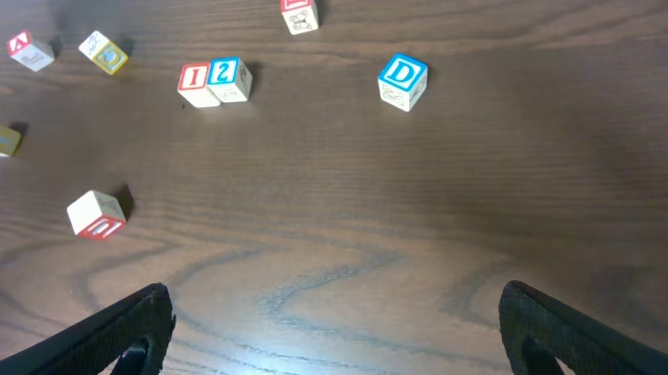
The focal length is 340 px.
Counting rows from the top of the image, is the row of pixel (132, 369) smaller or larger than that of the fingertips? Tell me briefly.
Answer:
The row number is larger for pixel (132, 369).
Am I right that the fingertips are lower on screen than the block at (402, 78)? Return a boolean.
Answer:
True.
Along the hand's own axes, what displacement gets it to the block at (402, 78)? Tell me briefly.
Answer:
I'd say 5.6 cm right, 3.7 cm up and 21.1 cm forward.
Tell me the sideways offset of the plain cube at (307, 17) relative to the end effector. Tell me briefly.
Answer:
2.5 cm left, roughly.
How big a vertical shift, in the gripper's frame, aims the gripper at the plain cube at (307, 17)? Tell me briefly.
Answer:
Around 8.5 cm up, I think.
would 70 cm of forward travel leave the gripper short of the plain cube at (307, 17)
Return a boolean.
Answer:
False
